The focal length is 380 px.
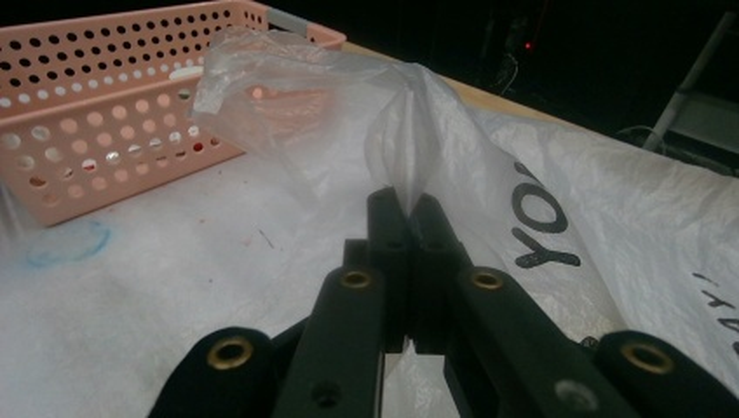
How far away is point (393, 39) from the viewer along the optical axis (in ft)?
4.822

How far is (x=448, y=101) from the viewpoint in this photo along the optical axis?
0.548 ft

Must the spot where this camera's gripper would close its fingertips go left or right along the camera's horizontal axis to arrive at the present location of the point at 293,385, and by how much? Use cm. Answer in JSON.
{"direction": "left", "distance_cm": 1.9}

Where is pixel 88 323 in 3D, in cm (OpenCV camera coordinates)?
(-15.6, 6.4, 20.9)

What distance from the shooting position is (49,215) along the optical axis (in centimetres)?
26.2

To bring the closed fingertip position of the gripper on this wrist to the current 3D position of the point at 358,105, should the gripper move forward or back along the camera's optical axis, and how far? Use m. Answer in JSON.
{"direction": "forward", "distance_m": 0.065}

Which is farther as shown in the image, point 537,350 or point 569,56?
point 569,56

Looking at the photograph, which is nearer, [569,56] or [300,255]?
[300,255]

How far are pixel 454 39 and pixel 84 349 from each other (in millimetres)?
1663

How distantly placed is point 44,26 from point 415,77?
0.400 metres

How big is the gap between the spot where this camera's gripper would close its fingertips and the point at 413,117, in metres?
0.067

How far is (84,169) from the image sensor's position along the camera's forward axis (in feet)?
0.859

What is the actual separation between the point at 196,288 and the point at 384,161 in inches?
6.06

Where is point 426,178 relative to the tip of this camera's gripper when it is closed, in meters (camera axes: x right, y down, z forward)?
(0.012, -0.018, 0.026)

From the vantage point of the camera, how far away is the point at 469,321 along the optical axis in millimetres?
65

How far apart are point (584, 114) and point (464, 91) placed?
4.670 feet

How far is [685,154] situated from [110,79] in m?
1.743

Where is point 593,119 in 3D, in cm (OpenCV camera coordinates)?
(97.1, -38.6, 162.6)

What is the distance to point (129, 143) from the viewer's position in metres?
0.272

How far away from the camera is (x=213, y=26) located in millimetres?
470

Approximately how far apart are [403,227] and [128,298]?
0.675ft

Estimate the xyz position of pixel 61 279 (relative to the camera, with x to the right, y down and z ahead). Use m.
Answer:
(-0.190, 0.044, 0.232)

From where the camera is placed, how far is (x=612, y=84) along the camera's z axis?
151.7cm

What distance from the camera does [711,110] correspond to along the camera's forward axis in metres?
1.269

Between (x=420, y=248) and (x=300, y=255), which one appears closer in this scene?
(x=420, y=248)

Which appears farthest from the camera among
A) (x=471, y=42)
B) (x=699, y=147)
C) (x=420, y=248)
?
(x=471, y=42)

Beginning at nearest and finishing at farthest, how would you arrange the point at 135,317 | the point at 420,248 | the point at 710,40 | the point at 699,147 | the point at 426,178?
the point at 420,248, the point at 426,178, the point at 135,317, the point at 710,40, the point at 699,147
